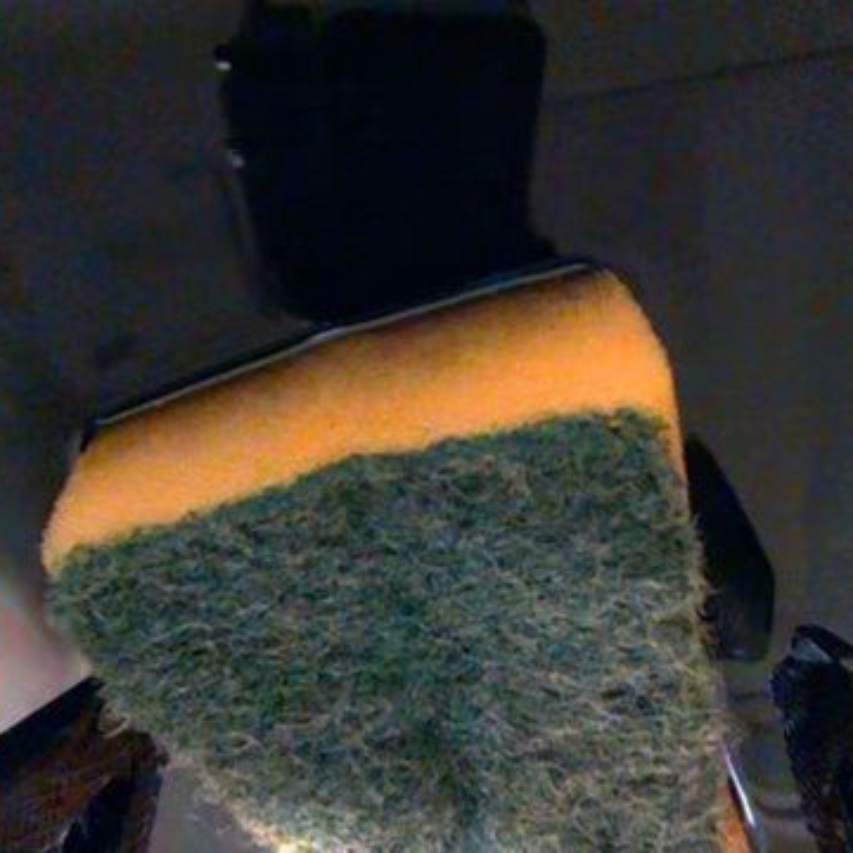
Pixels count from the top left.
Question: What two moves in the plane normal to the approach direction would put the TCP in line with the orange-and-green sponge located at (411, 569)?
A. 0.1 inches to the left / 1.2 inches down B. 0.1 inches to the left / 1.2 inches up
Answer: B. 0.1 inches to the left / 1.2 inches up

